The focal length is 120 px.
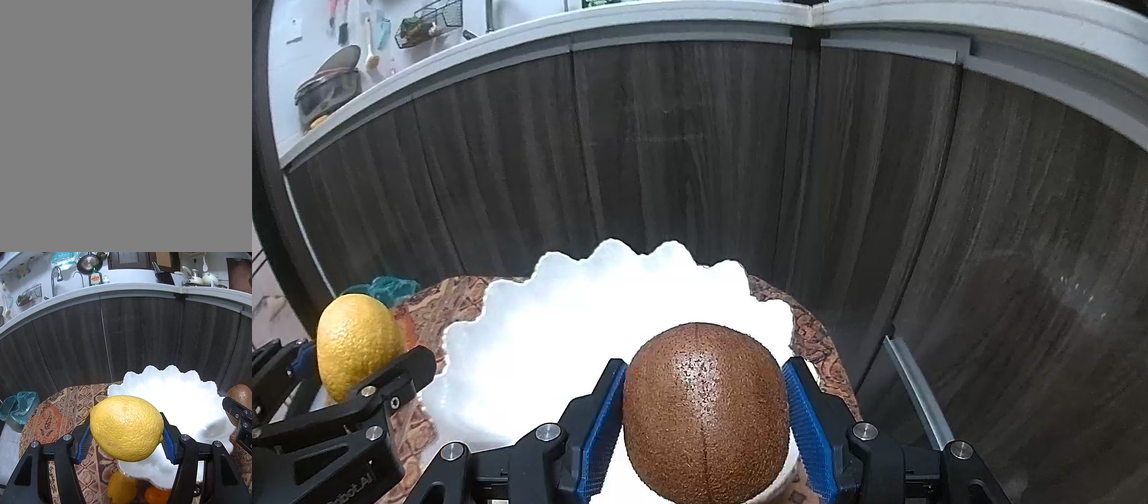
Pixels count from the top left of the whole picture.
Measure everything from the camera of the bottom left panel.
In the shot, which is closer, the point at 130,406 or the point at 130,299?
the point at 130,406

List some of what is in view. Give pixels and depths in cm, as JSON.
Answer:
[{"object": "patterned worktop", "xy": [59, 407], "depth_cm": 30.0}]

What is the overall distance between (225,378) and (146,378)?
1.111ft

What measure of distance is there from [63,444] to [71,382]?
0.747 m

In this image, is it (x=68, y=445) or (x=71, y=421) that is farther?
(x=71, y=421)

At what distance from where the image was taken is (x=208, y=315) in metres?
0.362

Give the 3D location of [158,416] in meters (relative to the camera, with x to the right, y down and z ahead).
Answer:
(0.024, 0.028, 0.083)

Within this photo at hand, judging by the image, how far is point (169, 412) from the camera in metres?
0.263

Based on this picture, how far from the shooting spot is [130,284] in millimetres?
435

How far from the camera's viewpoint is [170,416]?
25.4 centimetres

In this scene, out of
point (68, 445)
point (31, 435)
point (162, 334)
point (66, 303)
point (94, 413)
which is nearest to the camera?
point (68, 445)

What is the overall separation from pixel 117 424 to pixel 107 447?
0.019 metres

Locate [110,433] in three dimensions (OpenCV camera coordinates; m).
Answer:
(-0.010, 0.036, 0.070)

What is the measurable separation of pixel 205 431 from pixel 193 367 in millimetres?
440

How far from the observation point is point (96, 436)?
0.075 metres

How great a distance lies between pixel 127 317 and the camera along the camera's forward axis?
552mm

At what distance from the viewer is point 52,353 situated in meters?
0.592

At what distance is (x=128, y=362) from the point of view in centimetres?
71.2
